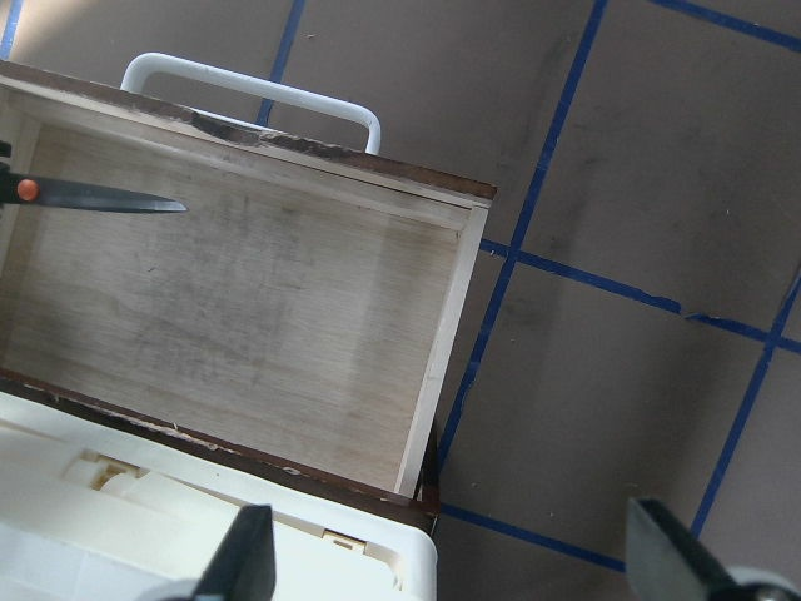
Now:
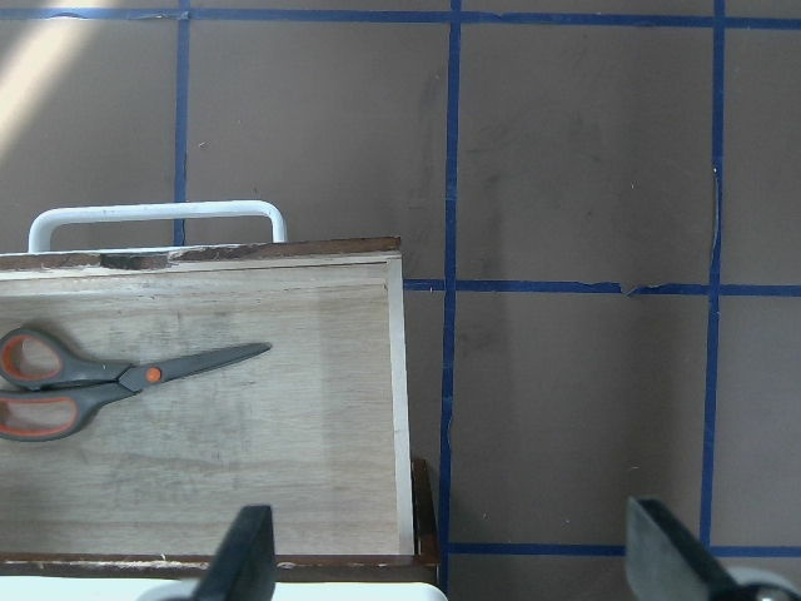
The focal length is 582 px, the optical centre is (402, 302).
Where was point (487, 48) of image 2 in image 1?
[629, 23]
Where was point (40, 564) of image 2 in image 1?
[56, 396]
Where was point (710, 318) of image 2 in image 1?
[758, 366]
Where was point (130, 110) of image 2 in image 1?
out of view
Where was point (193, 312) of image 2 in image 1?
[261, 200]
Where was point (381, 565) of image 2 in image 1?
[382, 499]
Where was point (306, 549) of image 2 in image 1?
[305, 461]
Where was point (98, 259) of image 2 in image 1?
[190, 117]
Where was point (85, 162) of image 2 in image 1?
[189, 19]
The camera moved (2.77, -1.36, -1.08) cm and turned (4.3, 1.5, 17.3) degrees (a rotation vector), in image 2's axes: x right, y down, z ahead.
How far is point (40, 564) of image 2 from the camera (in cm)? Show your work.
In image 1: (56, 396)
Lens distortion: small
Without the rotation = (56, 396) rotated by (-4.3, -1.5, -17.3) degrees = (80, 548)
Parallax in x = 80 - 40 = 40 px
Pixels from centre = 80 - 402 = -322 px
Depth = (focal length * move right - pixels from centre * move ahead) / parallax = (582 * 2.77 - (-322) * (-1.08)) / 40 = (1612.14 - 347.76) / 40 = 1264.38 / 40 = 31.6 cm
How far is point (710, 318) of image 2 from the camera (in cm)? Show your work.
In image 1: (758, 366)
Lens distortion: small
Without the rotation = (758, 366) rotated by (-4.3, -1.5, -17.3) degrees = (748, 303)
Parallax in x = 748 - 710 = 38 px
Pixels from centre = 748 - 402 = 346 px
Depth = (focal length * move right - pixels from centre * move ahead) / parallax = (582 * 2.77 - 346 * (-1.08)) / 38 = (1612.14 - (-373.68)) / 38 = 1985.82 / 38 = 52.3 cm
